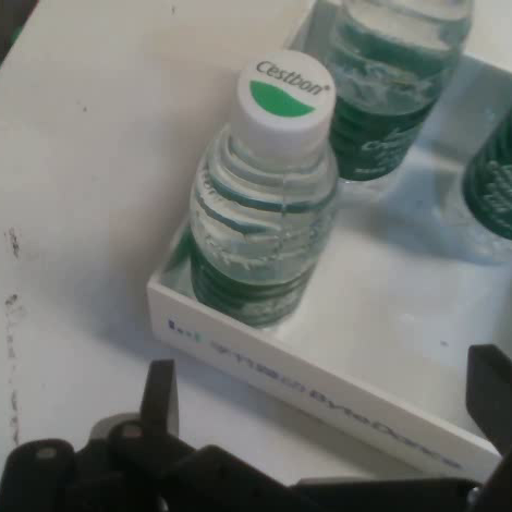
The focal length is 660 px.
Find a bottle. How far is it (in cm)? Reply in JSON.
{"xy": [265, 184], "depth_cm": 23.0}
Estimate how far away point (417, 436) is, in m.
0.298
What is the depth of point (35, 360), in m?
0.357
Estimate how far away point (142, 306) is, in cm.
37.2
